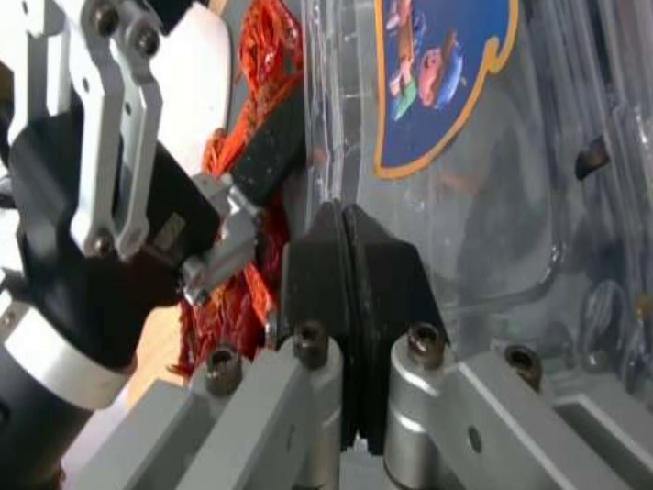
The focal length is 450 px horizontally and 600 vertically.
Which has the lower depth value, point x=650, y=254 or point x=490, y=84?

Point x=650, y=254 is closer.

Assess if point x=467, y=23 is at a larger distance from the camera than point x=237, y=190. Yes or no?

no

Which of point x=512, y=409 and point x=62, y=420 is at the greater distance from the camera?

Point x=62, y=420, it's more distant.

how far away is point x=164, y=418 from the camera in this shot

Approximately 2.9 inches.

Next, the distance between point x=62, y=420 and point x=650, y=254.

It comes to 6.3 inches.

